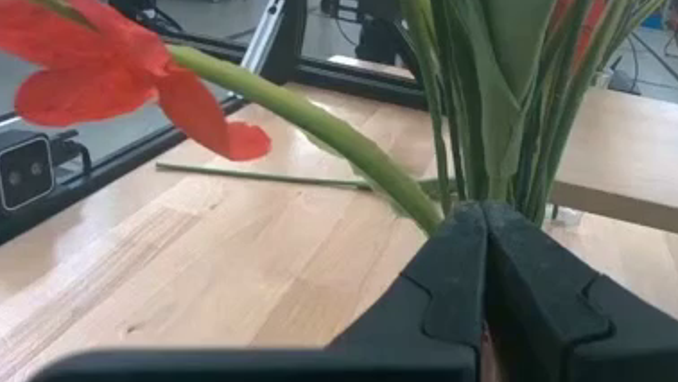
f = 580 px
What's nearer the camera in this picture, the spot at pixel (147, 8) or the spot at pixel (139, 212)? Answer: The spot at pixel (139, 212)
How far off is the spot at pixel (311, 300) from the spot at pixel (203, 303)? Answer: 6.4 centimetres
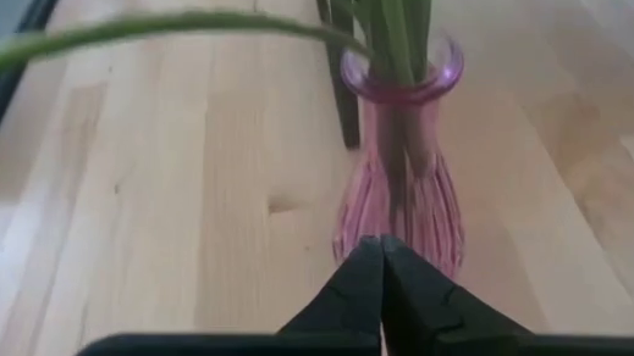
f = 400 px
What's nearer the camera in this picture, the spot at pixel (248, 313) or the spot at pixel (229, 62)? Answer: The spot at pixel (248, 313)
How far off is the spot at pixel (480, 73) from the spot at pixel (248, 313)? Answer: 24.3 centimetres
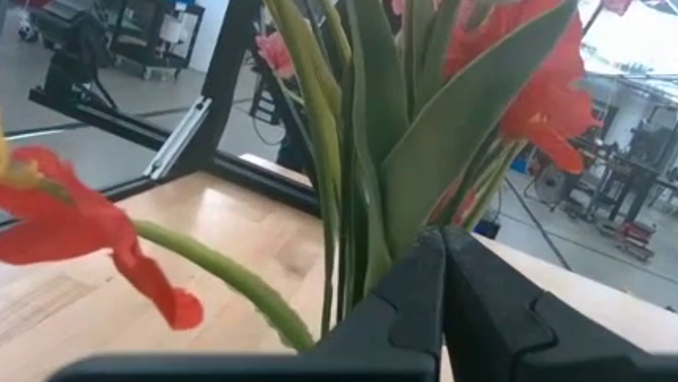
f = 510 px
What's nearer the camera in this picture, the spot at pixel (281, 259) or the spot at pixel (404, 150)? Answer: The spot at pixel (404, 150)
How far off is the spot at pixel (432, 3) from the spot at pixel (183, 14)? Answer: 426.7 centimetres
